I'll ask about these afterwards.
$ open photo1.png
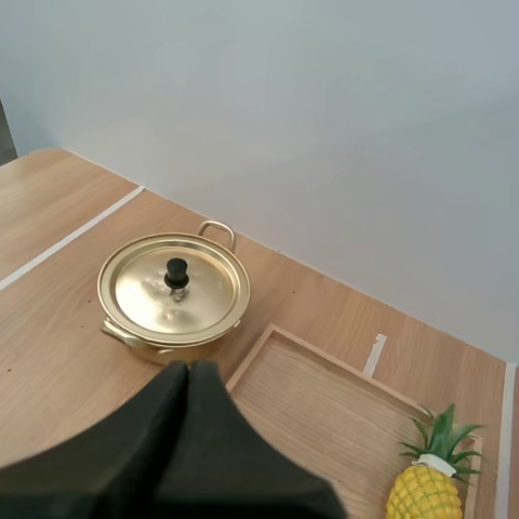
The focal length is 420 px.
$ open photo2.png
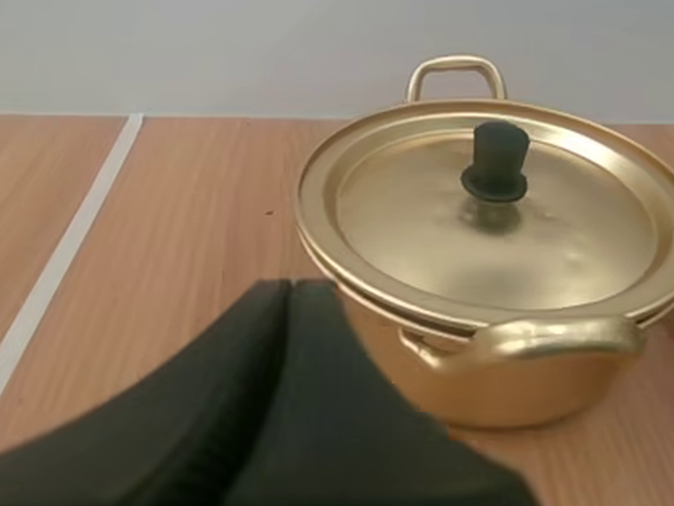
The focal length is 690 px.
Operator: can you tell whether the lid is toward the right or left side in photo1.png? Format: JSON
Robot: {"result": "left"}
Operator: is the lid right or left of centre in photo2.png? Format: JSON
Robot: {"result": "right"}
